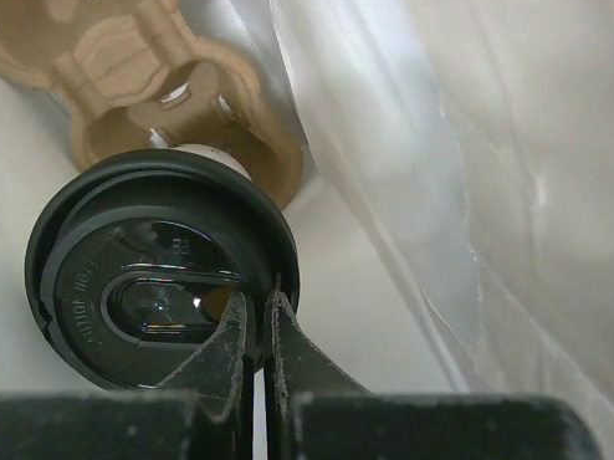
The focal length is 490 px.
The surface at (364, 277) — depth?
roughly 367mm
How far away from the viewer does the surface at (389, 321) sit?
roughly 395mm
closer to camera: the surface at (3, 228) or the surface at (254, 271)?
the surface at (254, 271)
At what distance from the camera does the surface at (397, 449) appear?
roughly 32mm
